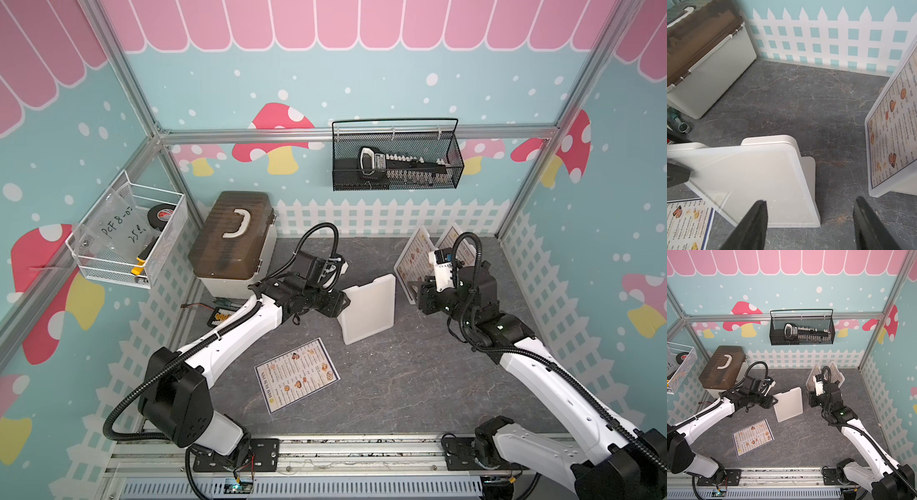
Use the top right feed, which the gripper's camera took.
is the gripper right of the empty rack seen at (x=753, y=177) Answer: Yes.
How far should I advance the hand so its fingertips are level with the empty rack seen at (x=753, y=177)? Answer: Approx. 9.0 cm.
